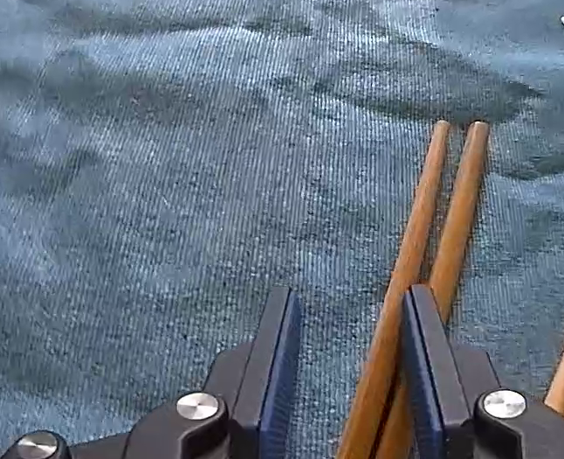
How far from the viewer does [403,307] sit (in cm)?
11.9

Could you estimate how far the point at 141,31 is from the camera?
17.0cm

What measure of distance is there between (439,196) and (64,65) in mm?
126

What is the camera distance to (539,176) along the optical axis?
0.534 ft

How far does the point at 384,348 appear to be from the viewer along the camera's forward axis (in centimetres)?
13.0

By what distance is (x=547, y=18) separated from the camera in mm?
202

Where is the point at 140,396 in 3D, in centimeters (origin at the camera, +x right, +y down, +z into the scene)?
(-3.4, 4.0, 12.1)

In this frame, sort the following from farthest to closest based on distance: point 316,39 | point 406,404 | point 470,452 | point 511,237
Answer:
point 316,39, point 511,237, point 406,404, point 470,452

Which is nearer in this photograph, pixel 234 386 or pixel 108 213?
pixel 234 386

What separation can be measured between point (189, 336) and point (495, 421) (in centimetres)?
7.7

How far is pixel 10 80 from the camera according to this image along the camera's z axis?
15.5cm

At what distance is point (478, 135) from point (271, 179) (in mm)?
69

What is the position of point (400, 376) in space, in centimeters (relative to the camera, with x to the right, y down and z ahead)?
(2.8, 3.7, 12.7)

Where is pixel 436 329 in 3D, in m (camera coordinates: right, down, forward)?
(0.031, 0.021, 0.105)

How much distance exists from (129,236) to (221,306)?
3.0cm

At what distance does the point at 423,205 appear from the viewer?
0.150 metres

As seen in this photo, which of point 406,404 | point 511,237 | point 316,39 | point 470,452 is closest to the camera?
point 470,452

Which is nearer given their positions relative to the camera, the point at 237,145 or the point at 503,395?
the point at 503,395

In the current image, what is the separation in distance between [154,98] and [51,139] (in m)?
0.034

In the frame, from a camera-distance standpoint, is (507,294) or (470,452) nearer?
(470,452)

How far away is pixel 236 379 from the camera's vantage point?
8.9cm

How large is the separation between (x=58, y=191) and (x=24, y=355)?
1.84 inches

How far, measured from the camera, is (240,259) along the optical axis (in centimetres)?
13.9
